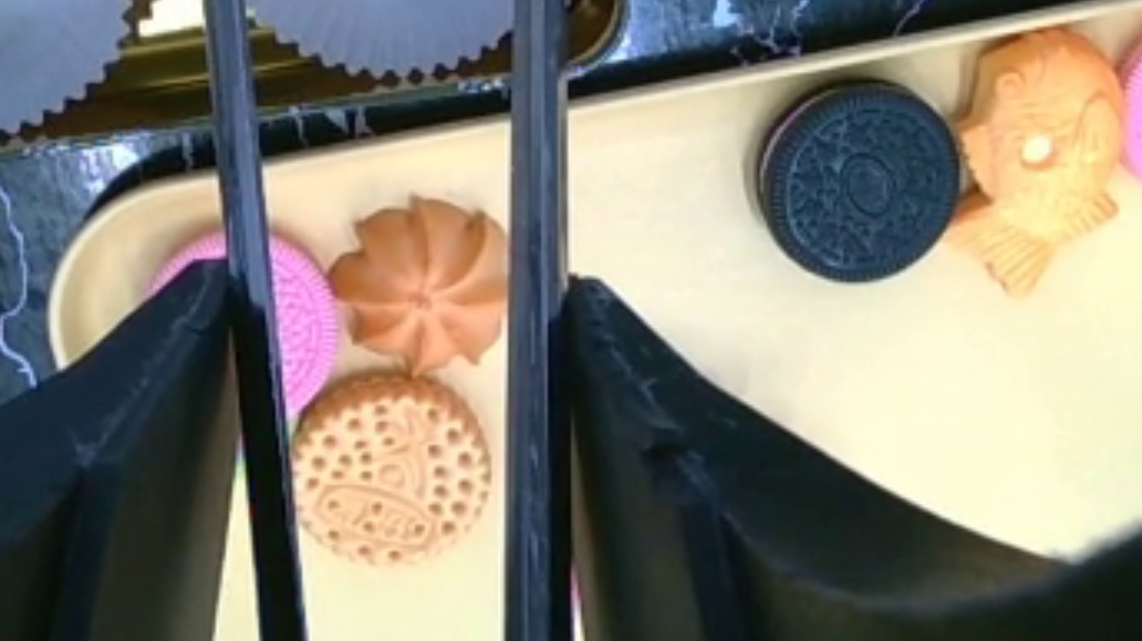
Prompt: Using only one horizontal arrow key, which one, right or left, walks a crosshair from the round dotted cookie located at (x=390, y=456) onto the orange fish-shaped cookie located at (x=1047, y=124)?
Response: Right.

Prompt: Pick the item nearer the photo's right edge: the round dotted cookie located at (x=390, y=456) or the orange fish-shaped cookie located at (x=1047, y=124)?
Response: The orange fish-shaped cookie.

